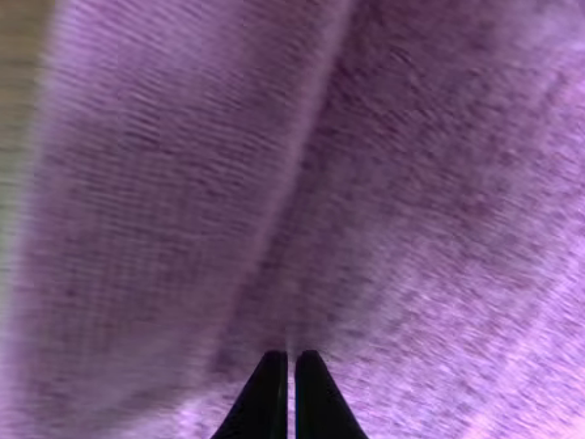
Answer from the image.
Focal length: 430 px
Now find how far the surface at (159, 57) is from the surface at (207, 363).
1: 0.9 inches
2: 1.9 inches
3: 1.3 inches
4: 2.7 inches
4: 2.7 inches
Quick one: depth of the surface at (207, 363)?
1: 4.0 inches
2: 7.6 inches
1: 4.0 inches
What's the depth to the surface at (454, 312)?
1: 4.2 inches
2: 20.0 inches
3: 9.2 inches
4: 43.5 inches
1: 4.2 inches
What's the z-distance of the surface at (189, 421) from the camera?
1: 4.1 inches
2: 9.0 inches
1: 4.1 inches
